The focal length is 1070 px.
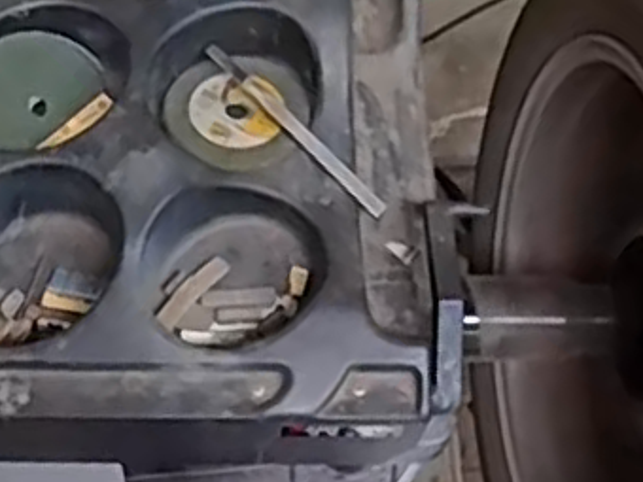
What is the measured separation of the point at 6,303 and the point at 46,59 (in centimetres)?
16.7

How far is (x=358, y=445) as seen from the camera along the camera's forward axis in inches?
26.88

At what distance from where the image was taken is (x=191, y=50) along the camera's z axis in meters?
0.717

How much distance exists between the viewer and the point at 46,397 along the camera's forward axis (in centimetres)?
62.8

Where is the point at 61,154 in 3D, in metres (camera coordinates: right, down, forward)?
(-0.162, -0.054, 0.652)

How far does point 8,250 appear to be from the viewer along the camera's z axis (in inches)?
27.11

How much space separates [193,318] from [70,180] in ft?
0.388

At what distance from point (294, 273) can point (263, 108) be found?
0.111 metres

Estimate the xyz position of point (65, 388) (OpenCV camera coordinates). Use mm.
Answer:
(-154, 89, 628)

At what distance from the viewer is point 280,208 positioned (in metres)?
0.696

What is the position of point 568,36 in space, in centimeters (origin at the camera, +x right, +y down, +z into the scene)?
(19.2, -16.1, 86.7)

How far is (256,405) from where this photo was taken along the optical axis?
638 millimetres

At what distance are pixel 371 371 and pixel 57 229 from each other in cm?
22.7

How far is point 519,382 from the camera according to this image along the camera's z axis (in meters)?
1.024

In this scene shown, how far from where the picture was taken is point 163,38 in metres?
0.696

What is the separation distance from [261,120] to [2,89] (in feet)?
0.572

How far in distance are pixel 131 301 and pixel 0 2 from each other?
0.228m

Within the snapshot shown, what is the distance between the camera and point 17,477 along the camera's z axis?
81.0 centimetres

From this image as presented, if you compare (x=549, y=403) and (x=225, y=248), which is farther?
(x=549, y=403)
